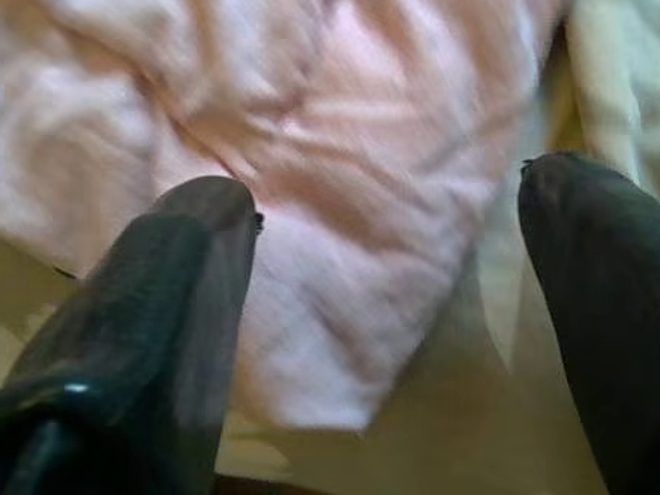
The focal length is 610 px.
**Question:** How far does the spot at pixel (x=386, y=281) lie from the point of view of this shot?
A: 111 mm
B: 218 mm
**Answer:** A

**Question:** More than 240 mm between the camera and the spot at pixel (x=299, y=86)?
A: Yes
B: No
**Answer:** B

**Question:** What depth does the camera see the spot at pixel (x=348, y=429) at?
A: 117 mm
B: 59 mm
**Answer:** A

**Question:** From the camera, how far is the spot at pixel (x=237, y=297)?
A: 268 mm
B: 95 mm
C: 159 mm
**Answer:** B

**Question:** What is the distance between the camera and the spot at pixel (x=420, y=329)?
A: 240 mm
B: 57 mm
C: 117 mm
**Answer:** C

